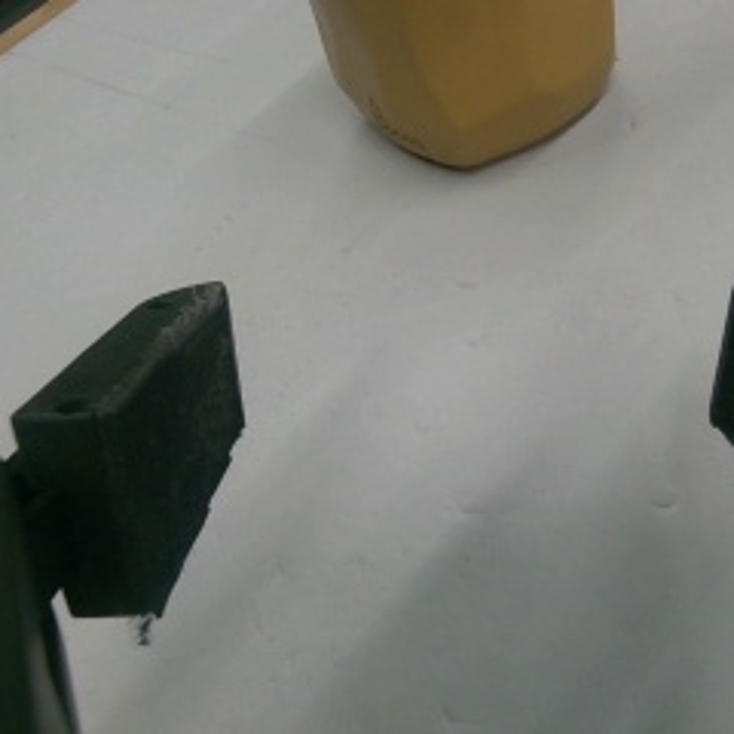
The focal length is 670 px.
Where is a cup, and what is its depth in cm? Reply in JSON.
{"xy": [463, 71], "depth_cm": 16.0}
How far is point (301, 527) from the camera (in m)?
0.136
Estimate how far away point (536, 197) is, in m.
0.172
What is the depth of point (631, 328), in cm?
14.2
